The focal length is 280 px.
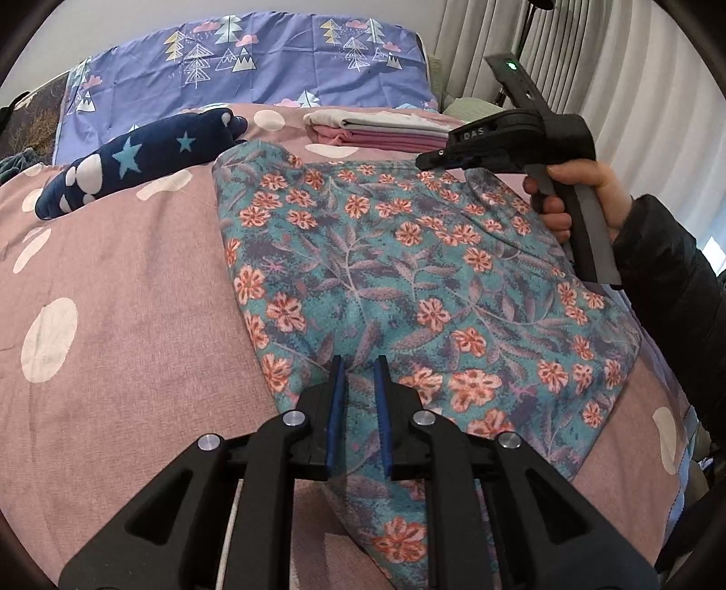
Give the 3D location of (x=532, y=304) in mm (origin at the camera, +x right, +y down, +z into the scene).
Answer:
(105, 5, 146)

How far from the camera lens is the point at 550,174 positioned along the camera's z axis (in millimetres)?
164

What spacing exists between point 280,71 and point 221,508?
1.077 meters

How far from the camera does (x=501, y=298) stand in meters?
0.146

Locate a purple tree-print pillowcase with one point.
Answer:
[254,59]

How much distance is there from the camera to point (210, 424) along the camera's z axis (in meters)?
0.095

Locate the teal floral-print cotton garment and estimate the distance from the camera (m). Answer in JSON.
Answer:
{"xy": [409, 291], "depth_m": 0.142}

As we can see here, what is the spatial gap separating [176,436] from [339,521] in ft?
0.242

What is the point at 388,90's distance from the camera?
86.5cm

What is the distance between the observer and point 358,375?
0.114 meters

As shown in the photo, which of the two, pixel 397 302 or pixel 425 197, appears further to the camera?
pixel 425 197

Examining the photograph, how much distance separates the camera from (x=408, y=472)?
0.211 feet

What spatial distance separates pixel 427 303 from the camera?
138 millimetres

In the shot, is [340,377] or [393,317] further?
[393,317]

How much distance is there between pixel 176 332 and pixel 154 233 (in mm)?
102

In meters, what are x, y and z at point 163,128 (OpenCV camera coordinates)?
(-0.257, -0.219, 0.249)

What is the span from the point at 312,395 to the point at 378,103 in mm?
1070

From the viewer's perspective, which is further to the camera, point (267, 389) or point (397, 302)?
point (397, 302)

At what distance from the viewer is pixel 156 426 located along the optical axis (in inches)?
3.41
